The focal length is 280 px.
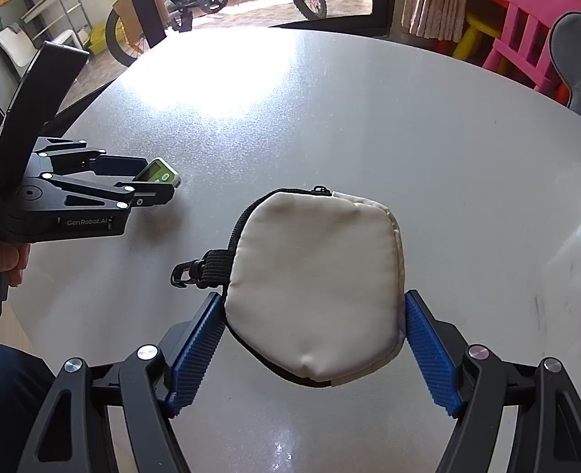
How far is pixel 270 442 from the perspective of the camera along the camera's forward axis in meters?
0.139

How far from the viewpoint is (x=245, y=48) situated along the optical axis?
34.2 centimetres

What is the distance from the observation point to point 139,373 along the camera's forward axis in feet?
0.218

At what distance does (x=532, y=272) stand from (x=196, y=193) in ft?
0.923

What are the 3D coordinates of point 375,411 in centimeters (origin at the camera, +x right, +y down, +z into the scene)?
(4.9, 10.5, 14.0)

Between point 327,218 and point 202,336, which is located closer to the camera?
point 202,336

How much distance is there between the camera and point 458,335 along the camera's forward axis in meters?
0.079

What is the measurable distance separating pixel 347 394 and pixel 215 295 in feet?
0.331

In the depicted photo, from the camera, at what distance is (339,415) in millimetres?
142

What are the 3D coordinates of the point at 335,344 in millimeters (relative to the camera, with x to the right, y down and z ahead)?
(16, 41, 99)

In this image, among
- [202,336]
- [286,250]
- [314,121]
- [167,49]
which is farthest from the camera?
[167,49]

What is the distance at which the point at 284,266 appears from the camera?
0.114 m

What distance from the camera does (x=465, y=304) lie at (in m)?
0.159

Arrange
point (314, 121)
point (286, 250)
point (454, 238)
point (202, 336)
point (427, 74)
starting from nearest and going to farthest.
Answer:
point (202, 336), point (286, 250), point (454, 238), point (314, 121), point (427, 74)

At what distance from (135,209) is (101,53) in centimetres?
273.5

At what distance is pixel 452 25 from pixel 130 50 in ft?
5.256

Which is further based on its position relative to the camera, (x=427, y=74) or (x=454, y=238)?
(x=427, y=74)

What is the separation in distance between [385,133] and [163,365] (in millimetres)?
240

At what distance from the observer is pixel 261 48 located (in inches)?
13.17

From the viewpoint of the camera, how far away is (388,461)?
4.84 inches

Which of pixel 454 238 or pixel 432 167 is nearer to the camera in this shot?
pixel 454 238

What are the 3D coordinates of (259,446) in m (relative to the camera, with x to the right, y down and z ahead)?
(-0.021, 0.129, 0.138)

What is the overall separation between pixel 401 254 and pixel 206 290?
0.435 ft
